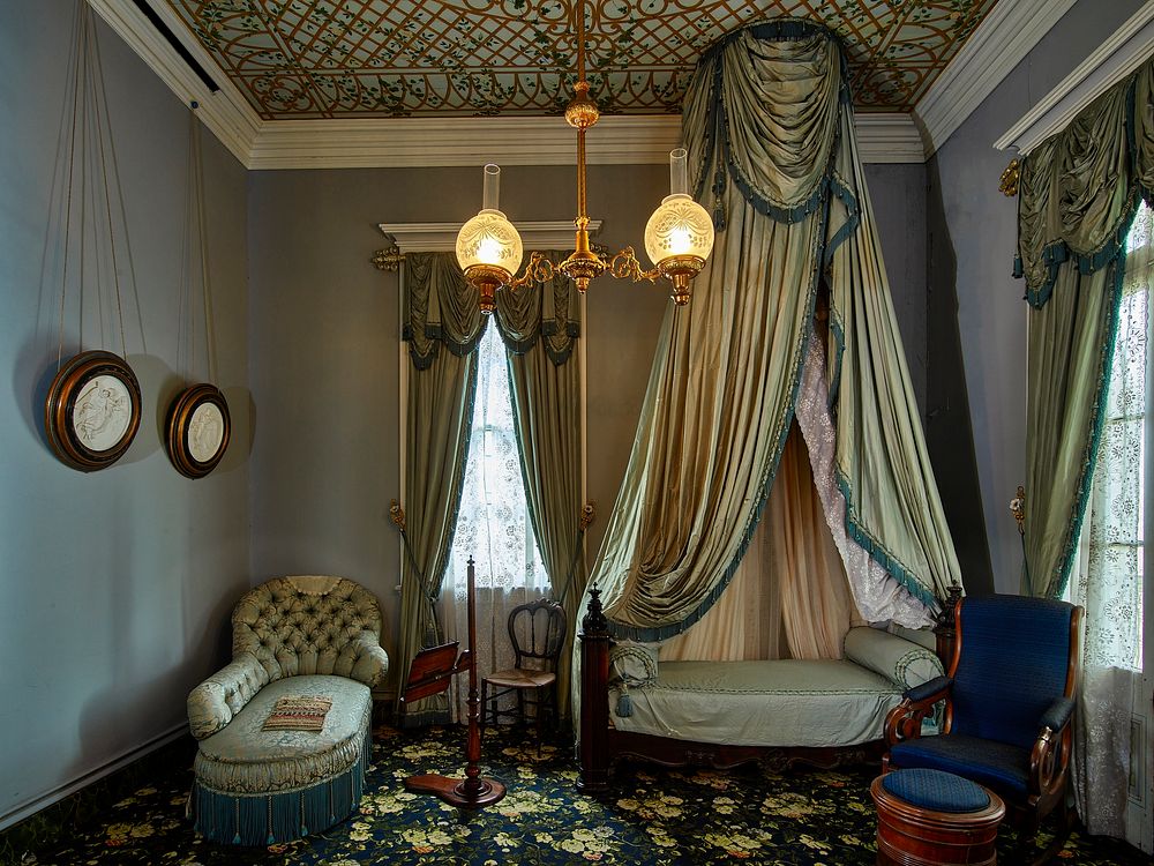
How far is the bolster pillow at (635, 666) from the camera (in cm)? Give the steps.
Opposite edges: (610, 662), (659, 662)
Physical size ~ 23.9 cm
Apparent size = 659 - 610 = 49 px
Focal length ~ 780 px
Depth = focal length * physical size / apparent size = 780 * 23.9 / 49 = 380.4 cm
